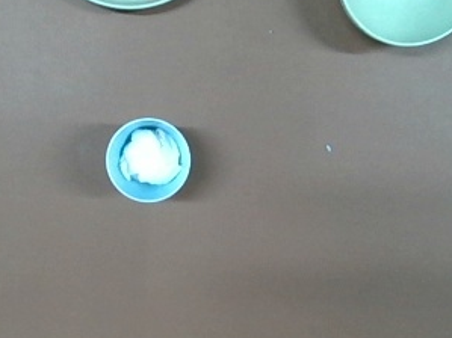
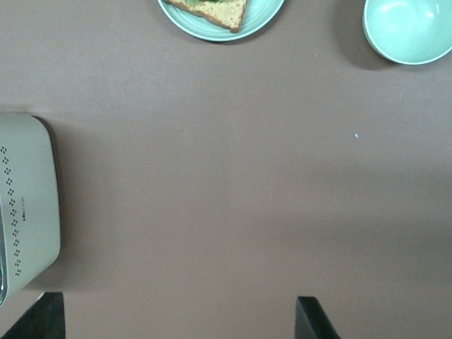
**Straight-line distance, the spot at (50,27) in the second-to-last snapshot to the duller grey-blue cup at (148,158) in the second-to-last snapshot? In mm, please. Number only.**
168

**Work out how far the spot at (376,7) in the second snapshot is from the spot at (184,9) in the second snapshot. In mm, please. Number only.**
272

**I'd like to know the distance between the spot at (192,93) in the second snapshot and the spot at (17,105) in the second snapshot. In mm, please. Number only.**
281

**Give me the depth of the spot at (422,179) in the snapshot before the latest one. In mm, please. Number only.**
646

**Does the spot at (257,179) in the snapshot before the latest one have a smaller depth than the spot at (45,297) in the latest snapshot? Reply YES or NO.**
NO.

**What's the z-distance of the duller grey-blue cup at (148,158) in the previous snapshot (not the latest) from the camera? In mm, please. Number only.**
592

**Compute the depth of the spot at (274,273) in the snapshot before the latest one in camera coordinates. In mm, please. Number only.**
641

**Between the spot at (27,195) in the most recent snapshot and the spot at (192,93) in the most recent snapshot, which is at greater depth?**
spot at (192,93) in the most recent snapshot

